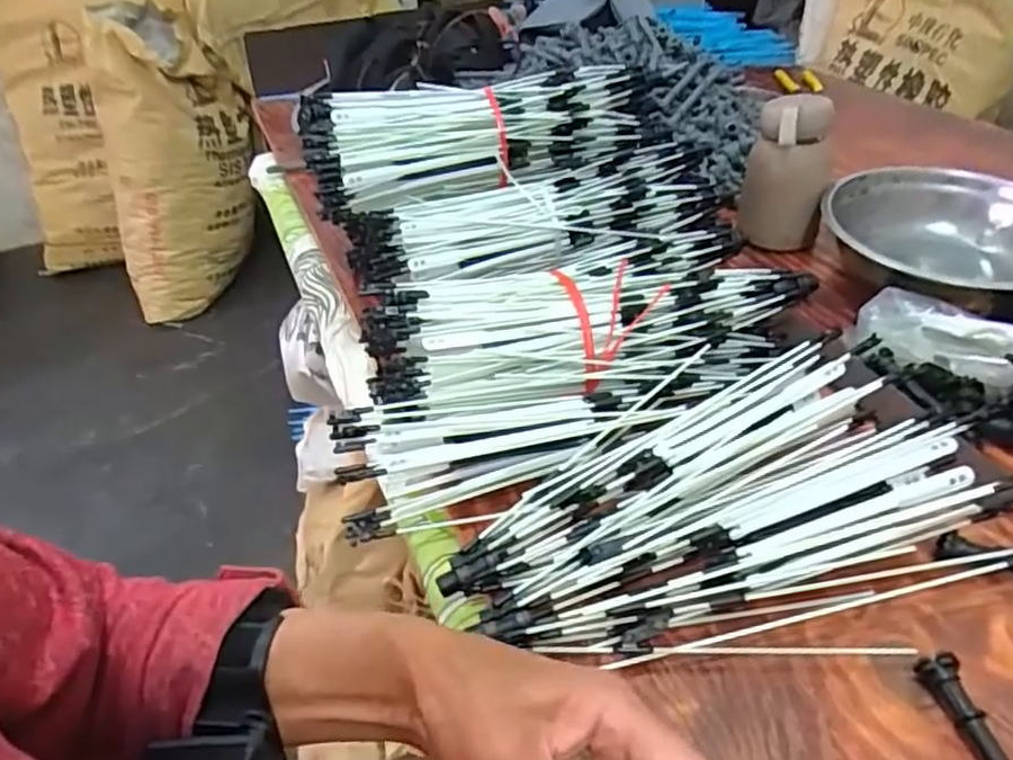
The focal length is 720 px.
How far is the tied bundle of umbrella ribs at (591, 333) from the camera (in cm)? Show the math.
Opposite edges: (362, 339), (818, 284)
Real size ≈ 34.0 cm
Apparent size = √((818 - 362)² + (339 - 284)²) = 459 px
Depth = focal length · real size / apparent size = 720 · 34.0 / 459 = 53.3 cm
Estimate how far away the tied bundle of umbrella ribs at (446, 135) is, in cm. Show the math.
Opposite edges: (302, 159), (640, 124)
Real size ≈ 30.7 cm
Apparent size = √((640 - 302)² + (159 - 124)²) = 340 px
Depth = focal length · real size / apparent size = 720 · 30.7 / 340 = 65.0 cm
